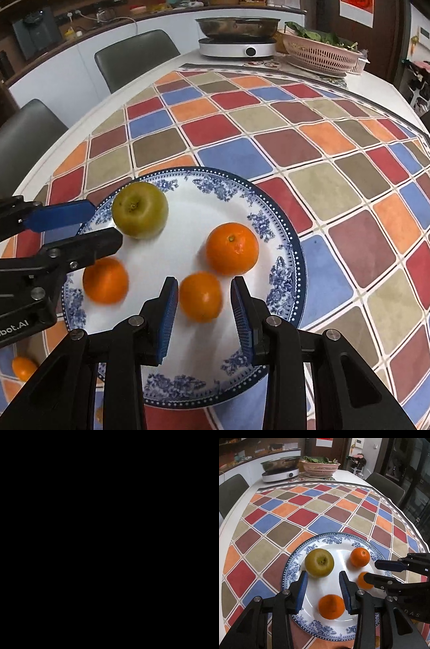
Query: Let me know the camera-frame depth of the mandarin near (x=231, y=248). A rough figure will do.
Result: 135 millimetres
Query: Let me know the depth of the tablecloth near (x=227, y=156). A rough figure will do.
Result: 231 millimetres
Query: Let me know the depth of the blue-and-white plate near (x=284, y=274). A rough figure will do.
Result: 141 millimetres
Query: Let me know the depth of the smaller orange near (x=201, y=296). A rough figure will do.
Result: 120 millimetres
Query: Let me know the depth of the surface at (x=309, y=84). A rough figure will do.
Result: 355 millimetres
